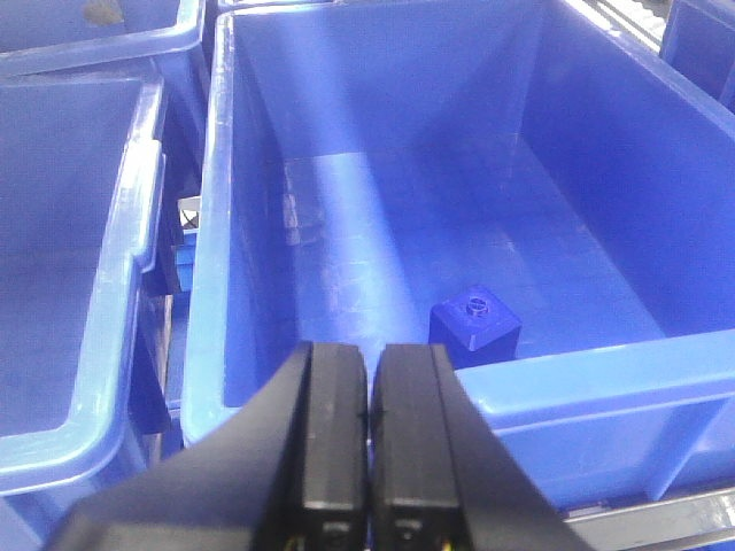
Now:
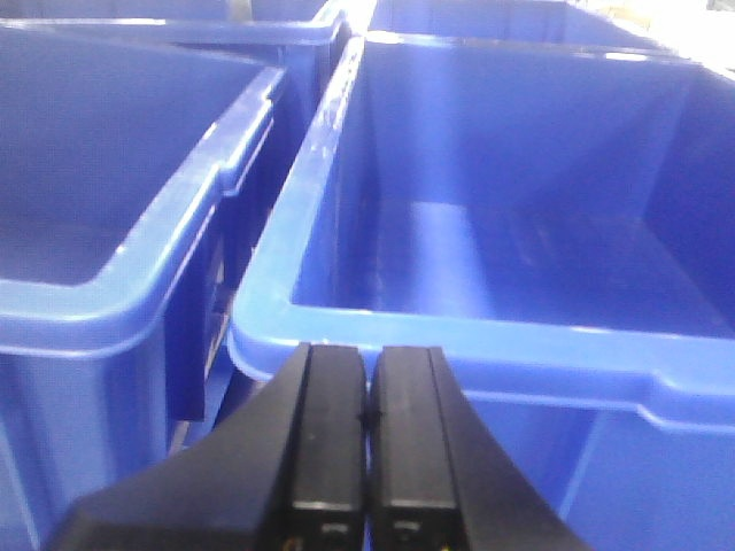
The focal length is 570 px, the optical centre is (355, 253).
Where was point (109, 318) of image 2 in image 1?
[90, 449]
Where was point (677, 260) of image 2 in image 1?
[548, 172]
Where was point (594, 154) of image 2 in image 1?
[469, 84]
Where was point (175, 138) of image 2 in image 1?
[71, 163]
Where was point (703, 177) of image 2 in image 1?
[561, 99]
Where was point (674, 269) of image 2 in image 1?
[547, 182]
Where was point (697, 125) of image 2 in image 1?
[552, 49]
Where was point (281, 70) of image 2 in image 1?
[159, 86]
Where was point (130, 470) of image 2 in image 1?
hidden
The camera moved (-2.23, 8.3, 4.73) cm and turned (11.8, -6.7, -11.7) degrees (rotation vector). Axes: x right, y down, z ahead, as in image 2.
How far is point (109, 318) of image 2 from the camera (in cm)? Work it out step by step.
Same point in image 1: (90, 449)
Lens distortion: small
Corrected for the turn = (90, 449) rotated by (-11.8, 6.7, 11.7) degrees = (102, 521)
Shift in y = 521 - 318 = 203 px
Pixels from centre = 521 - 253 = 268 px
Depth = (focal length * move down - pixels from centre * move ahead) / shift = (570 * 8.3 - 268 * 4.73) / 203 = (4731 - 1267.64) / 203 = 3463.36 / 203 = 17.1 cm
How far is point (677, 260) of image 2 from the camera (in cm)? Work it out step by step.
Same point in image 1: (548, 172)
Lens distortion: small
Corrected for the turn = (548, 172) rotated by (-11.8, 6.7, 11.7) degrees = (626, 338)
Shift in y = 338 - 260 = 78 px
Pixels from centre = 338 - 253 = 85 px
Depth = (focal length * move down - pixels from centre * move ahead) / shift = (570 * 8.3 - 85 * 4.73) / 78 = (4731 - 402.05) / 78 = 4328.95 / 78 = 55.5 cm
